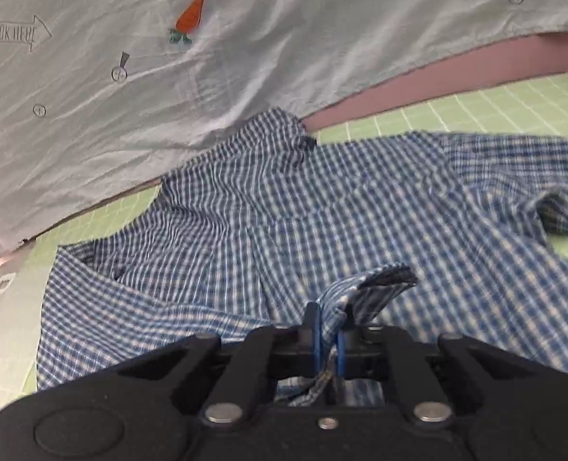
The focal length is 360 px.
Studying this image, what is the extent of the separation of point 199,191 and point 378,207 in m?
0.217

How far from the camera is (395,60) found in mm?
418

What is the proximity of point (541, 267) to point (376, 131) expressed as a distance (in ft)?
0.930

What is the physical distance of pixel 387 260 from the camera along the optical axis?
261 mm

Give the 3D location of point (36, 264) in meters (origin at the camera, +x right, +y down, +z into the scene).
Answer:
(-0.468, 0.065, 0.553)

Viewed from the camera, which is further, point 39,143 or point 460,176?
point 39,143

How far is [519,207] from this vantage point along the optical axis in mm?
209

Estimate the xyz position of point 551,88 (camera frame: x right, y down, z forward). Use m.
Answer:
(0.349, -0.191, 0.350)

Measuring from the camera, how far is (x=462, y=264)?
229mm

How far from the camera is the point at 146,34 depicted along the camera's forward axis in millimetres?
401

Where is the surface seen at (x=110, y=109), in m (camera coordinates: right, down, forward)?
(-0.275, -0.184, 0.490)

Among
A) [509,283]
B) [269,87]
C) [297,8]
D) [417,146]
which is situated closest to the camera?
[509,283]

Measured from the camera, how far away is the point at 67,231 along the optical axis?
0.584m

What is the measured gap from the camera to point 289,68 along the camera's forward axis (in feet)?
1.439

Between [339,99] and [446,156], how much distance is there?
0.199 m

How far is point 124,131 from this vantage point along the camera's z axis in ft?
1.700

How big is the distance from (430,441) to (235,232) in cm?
30.4

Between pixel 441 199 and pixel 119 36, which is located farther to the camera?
pixel 119 36

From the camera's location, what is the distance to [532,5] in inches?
13.14

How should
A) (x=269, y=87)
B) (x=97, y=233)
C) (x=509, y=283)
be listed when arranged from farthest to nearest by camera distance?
(x=97, y=233), (x=269, y=87), (x=509, y=283)

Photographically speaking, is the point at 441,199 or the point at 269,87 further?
the point at 269,87

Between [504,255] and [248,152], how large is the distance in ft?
1.077

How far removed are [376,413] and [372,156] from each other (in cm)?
32.0
